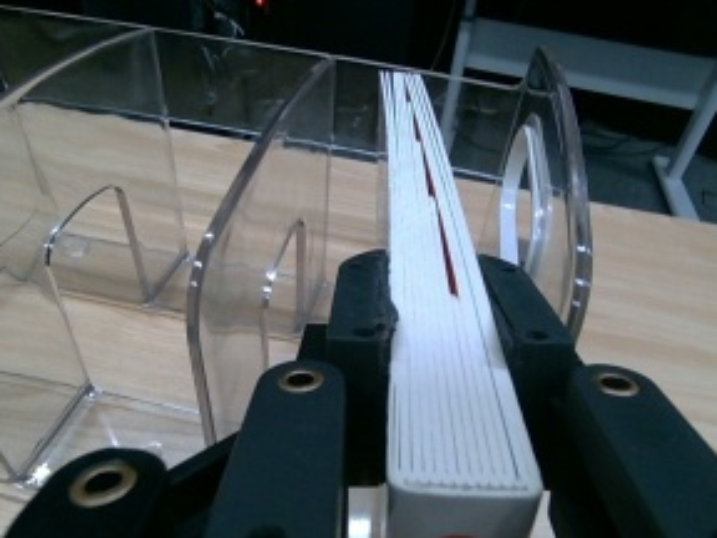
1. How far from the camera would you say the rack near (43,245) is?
19.3 cm
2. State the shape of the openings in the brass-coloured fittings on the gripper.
Round
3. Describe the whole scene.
A black gripper holds a thick white object with layered edges and a sliver of red showing between the layers. It is at a clear plastic rack with curved dividers, standing on a light wooden table. The background is dark, with a pale metal frame at the upper right.
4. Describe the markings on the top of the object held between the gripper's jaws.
It has many thin dark lines running along its length on a white surface.
